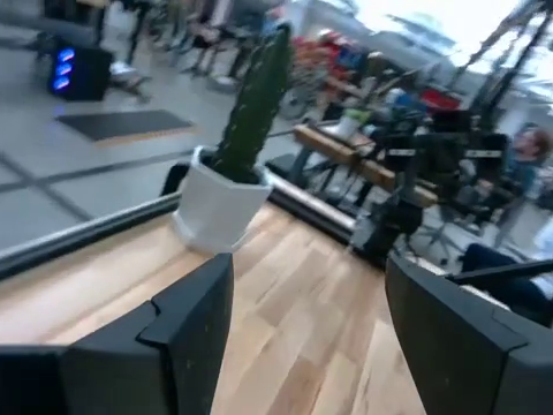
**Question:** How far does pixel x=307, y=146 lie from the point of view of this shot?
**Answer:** Looks like 190 cm.

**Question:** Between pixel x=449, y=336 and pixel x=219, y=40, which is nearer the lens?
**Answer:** The closer one is pixel x=449, y=336.

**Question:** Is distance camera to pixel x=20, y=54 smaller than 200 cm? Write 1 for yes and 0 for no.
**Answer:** 0

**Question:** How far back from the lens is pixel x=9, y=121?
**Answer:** 258 cm, roughly.

